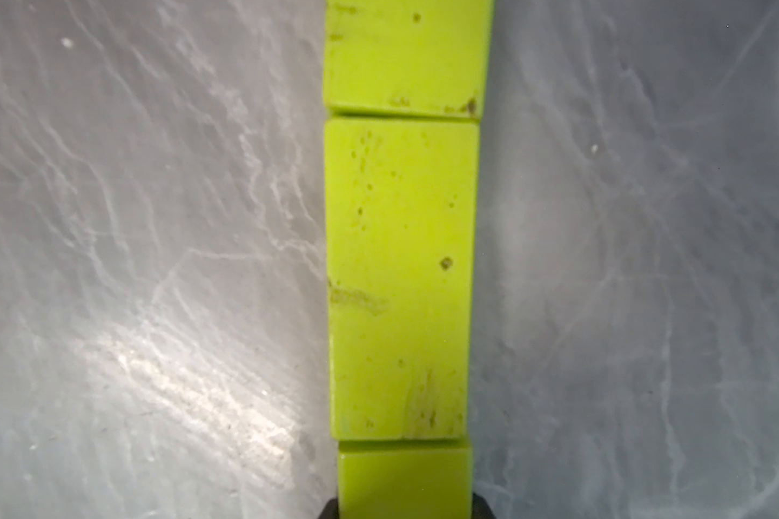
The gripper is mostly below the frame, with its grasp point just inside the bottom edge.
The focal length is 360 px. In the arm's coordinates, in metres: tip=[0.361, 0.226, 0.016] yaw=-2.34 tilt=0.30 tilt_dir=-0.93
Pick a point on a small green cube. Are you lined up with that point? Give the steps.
Small green cube: pixel (404, 480)
Where the gripper would land: (409, 517)
Error right in the picture ~ -0.002 m
Error up in the picture ~ 0.018 m
Picture right, in the arm's axes = (cos(yaw), sin(yaw)) = (cos(-2.34), sin(-2.34)) = (-0.696, -0.718)
Picture up, in the arm's axes = (-sin(yaw), cos(yaw)) = (0.718, -0.696)
Move = error right * picture right + error up * picture up = -0.002 * (-0.696, -0.718) + 0.018 * (0.718, -0.696) = (0.014, -0.011) m
Target = tip + move = (0.361, 0.226) + (0.014, -0.011) = (0.375, 0.215) m
Length of the move = sqrt(0.014**2 + (-0.011)**2) = 0.018 m
Lined up (within 0.02 m)? 0.018 < 0.02, so yes
